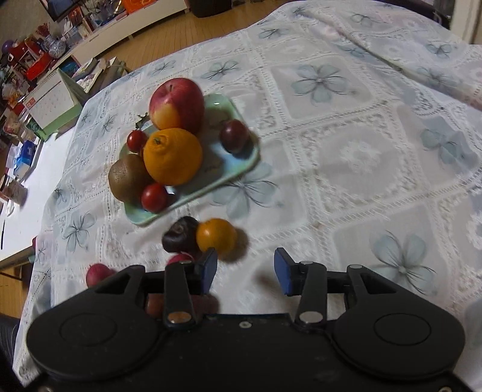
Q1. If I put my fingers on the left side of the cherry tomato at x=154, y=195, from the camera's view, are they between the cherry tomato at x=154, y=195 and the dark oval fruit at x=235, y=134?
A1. no

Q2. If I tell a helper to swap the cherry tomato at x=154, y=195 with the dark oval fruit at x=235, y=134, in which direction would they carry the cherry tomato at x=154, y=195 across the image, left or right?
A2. right

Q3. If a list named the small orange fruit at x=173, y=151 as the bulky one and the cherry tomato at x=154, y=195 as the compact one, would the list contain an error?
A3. no

